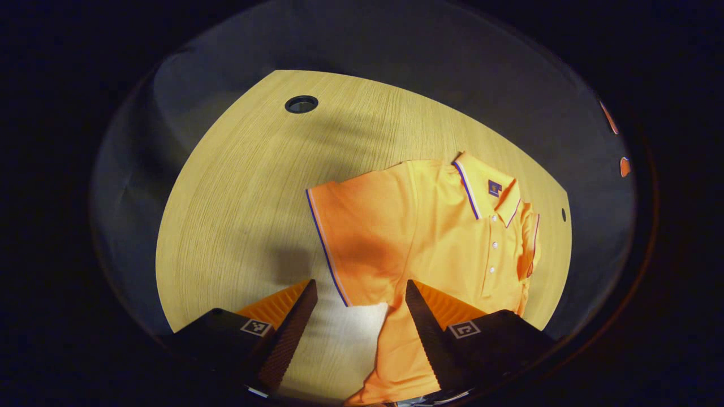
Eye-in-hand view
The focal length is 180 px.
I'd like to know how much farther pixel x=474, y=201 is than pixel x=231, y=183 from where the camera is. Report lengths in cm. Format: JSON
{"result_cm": 4.5}
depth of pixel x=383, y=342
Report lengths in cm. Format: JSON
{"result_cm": 17.3}
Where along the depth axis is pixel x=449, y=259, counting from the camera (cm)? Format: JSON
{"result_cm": 21.5}
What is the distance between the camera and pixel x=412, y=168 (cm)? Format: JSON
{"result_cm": 25.5}
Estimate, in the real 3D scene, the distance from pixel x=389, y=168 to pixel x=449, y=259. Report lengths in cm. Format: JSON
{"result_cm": 16.8}
